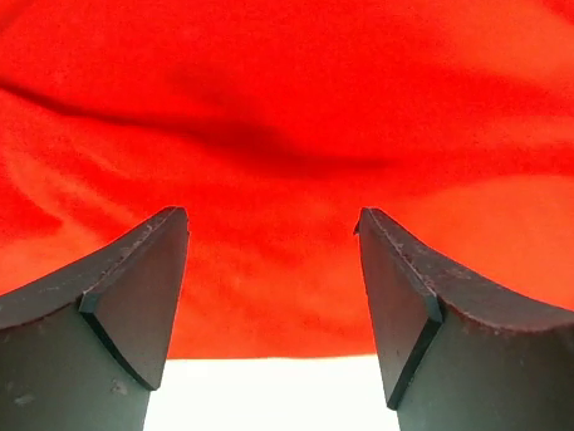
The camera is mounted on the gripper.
Q1. does the gripper's pointing line pass within 1 cm of the t-shirt @ 288,43
(Y/N)
A1. N

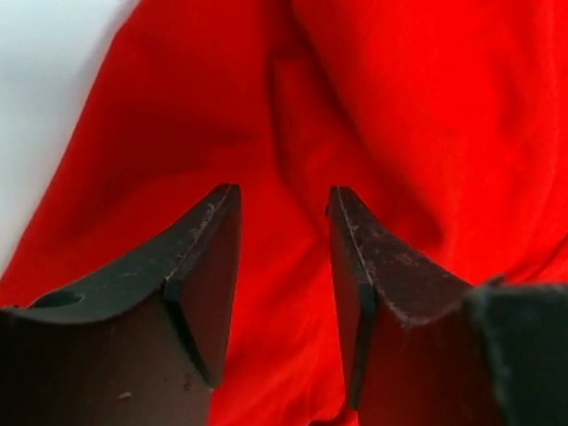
Q2. does the gripper's pointing line pass within 3 cm of the red fabric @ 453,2
(Y/N)
A2. N

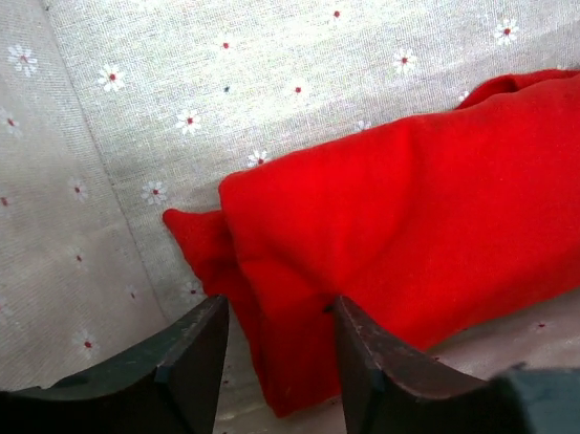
Q3. does the gripper's pointing line pass within 3 cm of the red t-shirt @ 441,199
(Y/N)
A3. N

